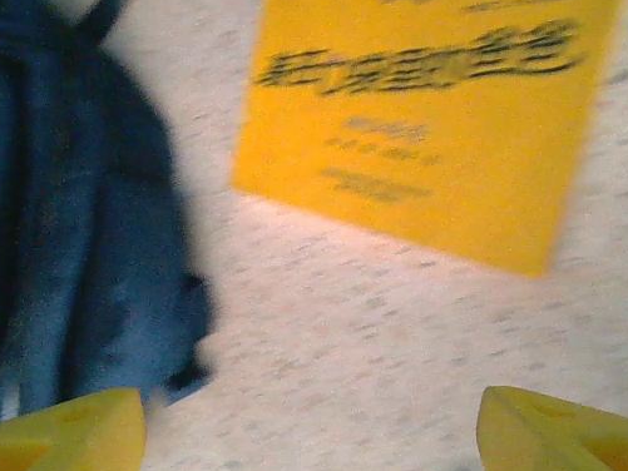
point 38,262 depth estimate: 23 centimetres
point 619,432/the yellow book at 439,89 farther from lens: The yellow book at 439,89
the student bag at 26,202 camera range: 25 centimetres
